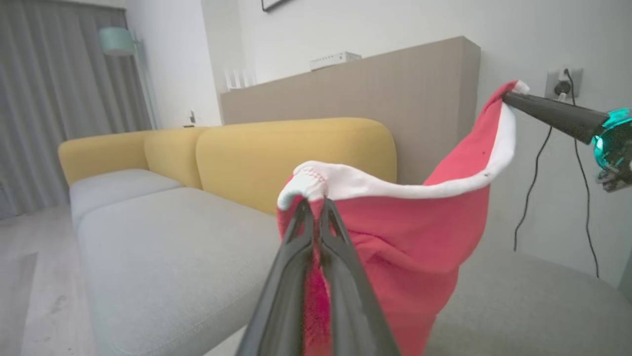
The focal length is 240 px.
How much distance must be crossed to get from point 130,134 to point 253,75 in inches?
55.90

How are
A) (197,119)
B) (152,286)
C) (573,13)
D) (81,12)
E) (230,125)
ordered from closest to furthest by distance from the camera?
(152,286), (573,13), (230,125), (197,119), (81,12)

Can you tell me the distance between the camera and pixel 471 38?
86.7 cm

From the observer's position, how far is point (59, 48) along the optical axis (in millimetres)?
2310

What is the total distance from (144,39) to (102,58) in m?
0.65

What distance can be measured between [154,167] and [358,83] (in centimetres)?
199.7

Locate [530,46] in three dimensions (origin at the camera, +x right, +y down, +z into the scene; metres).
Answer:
(0.710, -0.473, 0.760)

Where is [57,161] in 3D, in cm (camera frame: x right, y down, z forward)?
(-277.3, -29.1, 243.0)

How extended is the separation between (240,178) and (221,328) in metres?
0.74

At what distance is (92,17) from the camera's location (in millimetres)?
2466

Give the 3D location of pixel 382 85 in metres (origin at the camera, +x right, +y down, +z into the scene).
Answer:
(0.242, -0.383, 0.882)

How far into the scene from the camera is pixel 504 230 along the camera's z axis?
94.1 centimetres

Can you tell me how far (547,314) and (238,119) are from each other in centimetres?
167.5

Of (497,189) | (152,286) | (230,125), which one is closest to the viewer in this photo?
(152,286)

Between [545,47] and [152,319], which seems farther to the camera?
[545,47]

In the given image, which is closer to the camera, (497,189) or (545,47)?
(545,47)

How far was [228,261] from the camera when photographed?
61.5 centimetres

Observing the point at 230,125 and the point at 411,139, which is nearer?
the point at 411,139

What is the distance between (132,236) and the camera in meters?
0.79

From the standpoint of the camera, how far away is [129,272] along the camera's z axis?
0.60 metres

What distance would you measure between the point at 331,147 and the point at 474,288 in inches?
19.38

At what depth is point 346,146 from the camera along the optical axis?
0.71 metres

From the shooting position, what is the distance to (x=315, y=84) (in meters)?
1.09
